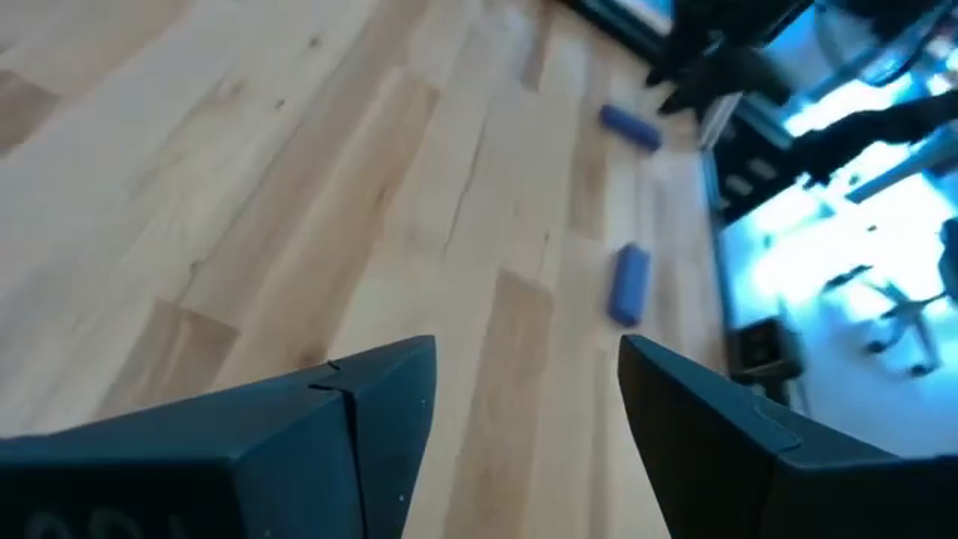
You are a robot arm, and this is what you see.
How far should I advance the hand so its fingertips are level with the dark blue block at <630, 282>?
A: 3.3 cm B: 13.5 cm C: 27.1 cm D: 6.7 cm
C: 27.1 cm
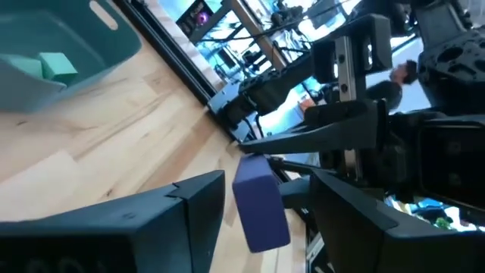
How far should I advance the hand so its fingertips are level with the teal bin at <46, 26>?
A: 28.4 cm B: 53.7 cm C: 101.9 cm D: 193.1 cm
A: 28.4 cm
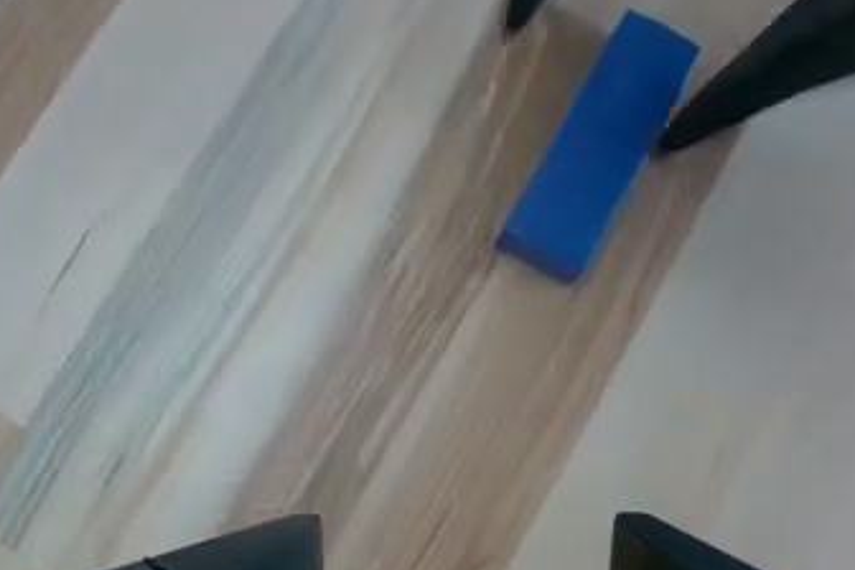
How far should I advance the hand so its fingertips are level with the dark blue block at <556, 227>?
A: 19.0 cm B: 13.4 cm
B: 13.4 cm
